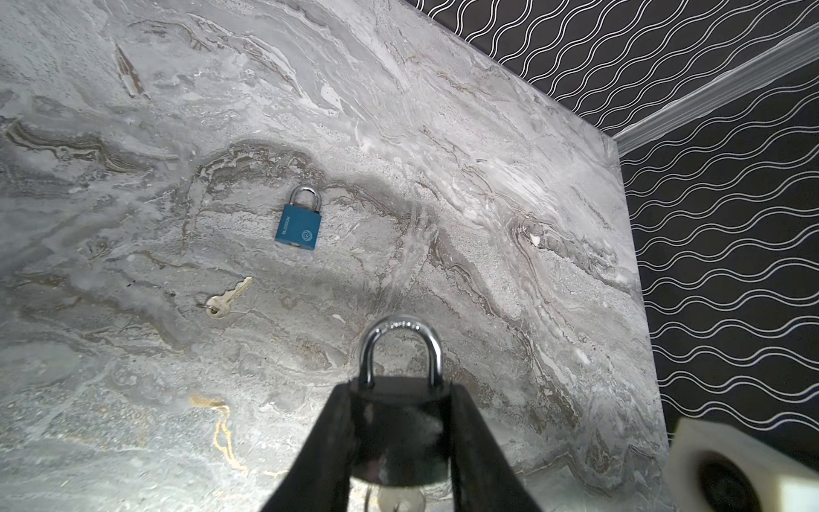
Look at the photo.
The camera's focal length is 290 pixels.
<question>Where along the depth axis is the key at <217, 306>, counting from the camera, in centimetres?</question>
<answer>24.5 cm</answer>
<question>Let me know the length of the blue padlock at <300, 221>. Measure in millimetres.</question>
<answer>64 mm</answer>
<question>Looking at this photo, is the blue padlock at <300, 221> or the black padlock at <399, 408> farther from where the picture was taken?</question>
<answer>The blue padlock</answer>
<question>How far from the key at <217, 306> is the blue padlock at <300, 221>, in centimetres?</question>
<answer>9.8 cm</answer>
